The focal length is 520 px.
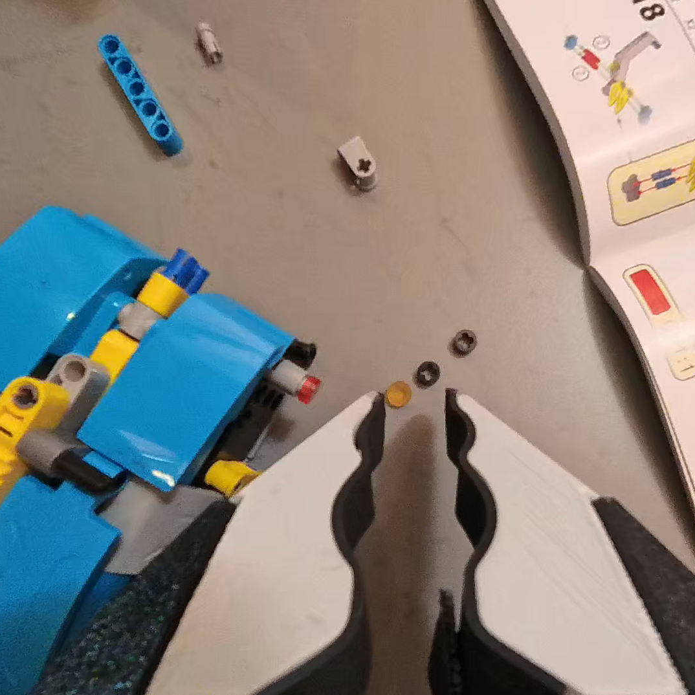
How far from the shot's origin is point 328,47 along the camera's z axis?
203 mm

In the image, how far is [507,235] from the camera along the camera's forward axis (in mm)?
178

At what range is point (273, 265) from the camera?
0.611 feet

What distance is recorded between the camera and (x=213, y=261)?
0.621 ft

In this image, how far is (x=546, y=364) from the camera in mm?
166

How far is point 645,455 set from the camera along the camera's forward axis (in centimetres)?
15.4

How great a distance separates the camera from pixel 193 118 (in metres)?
0.20

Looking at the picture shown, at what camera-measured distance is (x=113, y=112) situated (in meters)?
0.21
